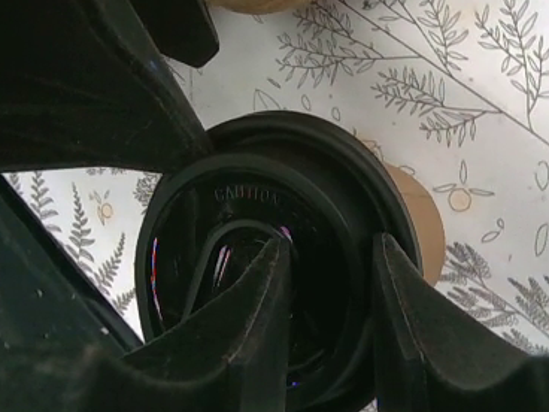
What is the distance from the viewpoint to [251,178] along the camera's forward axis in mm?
154

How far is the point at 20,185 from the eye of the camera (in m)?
0.356

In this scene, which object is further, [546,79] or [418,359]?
[546,79]

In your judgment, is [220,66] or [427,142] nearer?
[427,142]

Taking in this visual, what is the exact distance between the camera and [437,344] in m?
0.080

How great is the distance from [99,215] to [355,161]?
0.210 metres

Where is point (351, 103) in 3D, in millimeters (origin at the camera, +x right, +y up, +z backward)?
(34, 44, -251)

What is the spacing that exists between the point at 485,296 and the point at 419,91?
87 mm

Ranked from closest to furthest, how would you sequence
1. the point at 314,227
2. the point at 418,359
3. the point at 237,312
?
1. the point at 418,359
2. the point at 237,312
3. the point at 314,227

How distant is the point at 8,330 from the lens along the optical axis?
37.2 centimetres

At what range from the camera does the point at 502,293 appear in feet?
0.746

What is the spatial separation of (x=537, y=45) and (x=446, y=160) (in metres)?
0.057

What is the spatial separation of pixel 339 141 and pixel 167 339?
84 mm

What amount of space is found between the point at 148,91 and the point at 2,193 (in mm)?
270

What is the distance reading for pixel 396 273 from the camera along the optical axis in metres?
0.113

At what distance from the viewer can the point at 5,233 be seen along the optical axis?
368 mm

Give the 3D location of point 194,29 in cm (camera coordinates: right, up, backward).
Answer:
(-2.5, 5.6, -18.6)

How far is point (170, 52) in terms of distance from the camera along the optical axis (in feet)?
0.633

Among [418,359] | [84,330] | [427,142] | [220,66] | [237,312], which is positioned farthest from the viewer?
[84,330]

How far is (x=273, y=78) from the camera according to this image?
268 millimetres

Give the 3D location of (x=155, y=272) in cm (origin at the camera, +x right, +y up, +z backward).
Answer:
(-3.3, -1.9, -17.3)

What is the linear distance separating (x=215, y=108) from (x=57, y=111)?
0.505 ft

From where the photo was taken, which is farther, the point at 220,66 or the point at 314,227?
the point at 220,66
